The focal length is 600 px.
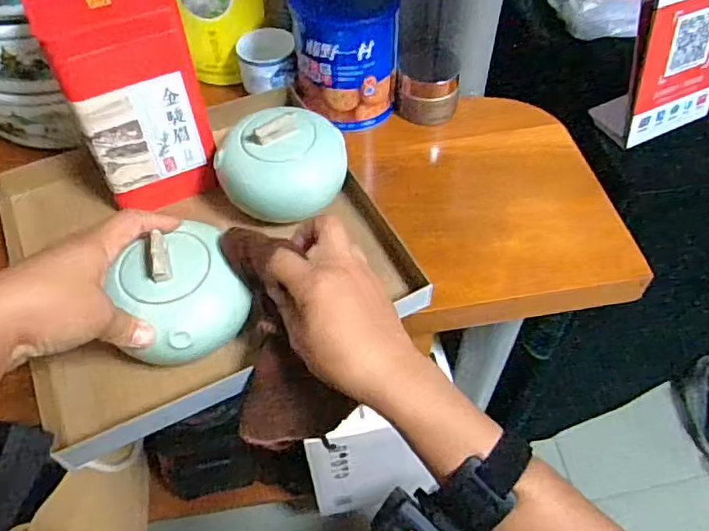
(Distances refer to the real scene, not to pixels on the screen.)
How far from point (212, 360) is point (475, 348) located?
1.170ft

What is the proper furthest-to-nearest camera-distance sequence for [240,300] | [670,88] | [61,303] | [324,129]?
[670,88] > [324,129] > [240,300] > [61,303]

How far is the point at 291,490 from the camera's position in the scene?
107.8cm

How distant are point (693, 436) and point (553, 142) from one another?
0.89 meters

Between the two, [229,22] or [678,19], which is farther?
[229,22]

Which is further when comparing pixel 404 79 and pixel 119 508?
pixel 119 508

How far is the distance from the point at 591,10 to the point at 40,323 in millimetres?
633

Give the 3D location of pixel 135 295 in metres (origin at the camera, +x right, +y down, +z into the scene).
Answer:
(-0.144, 0.020, 0.401)

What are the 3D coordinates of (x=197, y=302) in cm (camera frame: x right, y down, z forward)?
(-10.5, 2.5, 40.6)

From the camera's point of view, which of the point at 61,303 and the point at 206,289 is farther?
the point at 206,289

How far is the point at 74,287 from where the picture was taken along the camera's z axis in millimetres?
332

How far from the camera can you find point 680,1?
1.623ft

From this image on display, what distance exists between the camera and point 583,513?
33.0 centimetres

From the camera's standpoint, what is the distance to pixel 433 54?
1.964ft

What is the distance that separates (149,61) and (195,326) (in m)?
0.20

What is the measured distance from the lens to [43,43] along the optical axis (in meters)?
0.41

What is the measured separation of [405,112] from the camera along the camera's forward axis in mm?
612

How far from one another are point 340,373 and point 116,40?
0.28 m

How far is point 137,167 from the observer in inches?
19.51

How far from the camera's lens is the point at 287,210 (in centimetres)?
50.0

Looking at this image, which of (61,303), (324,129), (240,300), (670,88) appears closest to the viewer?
(61,303)

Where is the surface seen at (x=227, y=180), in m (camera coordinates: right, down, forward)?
(-0.104, -0.070, 0.495)

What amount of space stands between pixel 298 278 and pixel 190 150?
19.7cm
